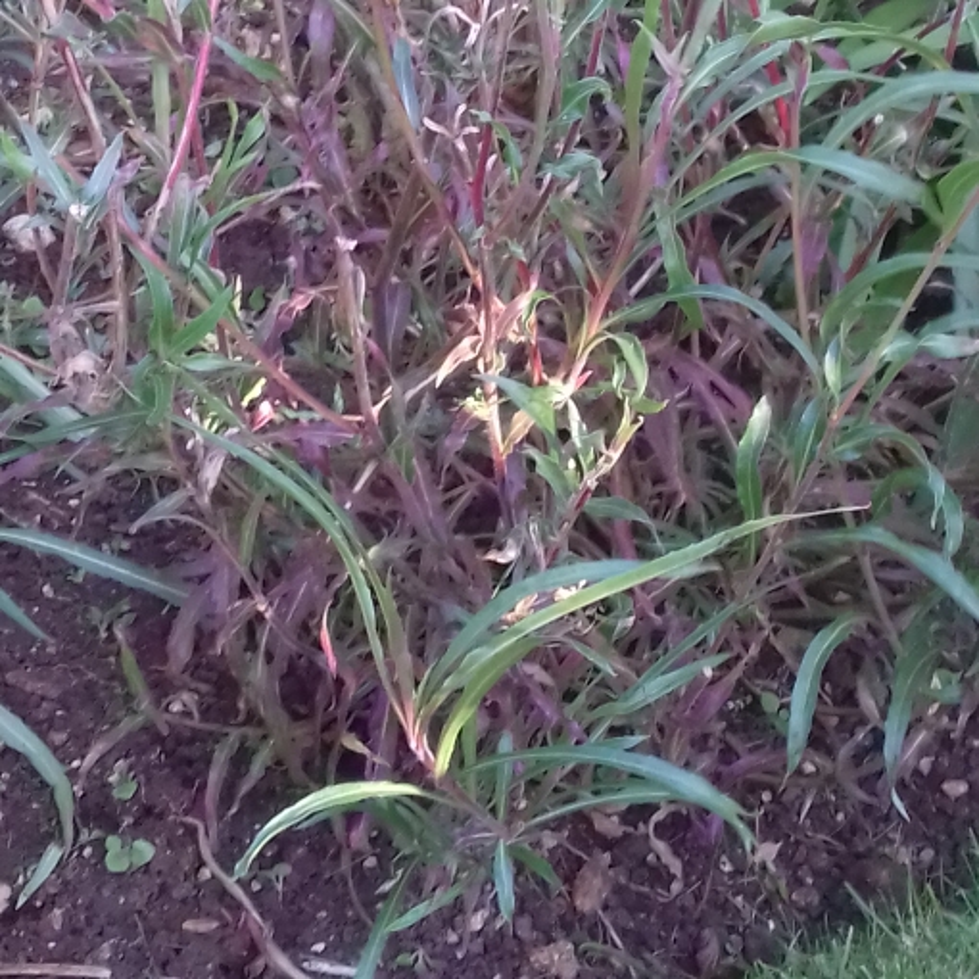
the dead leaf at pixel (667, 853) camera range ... 98.4 centimeters.
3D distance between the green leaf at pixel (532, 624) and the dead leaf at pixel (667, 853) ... 27.5 centimeters.
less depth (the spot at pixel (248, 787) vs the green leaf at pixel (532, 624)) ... The green leaf at pixel (532, 624).
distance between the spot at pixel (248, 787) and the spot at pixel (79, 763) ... 9.4 centimeters.
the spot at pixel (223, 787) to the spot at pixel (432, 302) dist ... 28.3 centimeters.
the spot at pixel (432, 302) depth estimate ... 93.9 centimeters.
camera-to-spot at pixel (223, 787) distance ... 97.5 centimeters.
